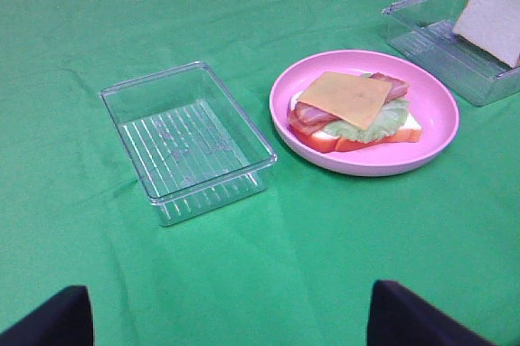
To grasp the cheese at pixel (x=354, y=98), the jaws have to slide right.
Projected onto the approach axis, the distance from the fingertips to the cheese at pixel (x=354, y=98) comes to 407 mm.
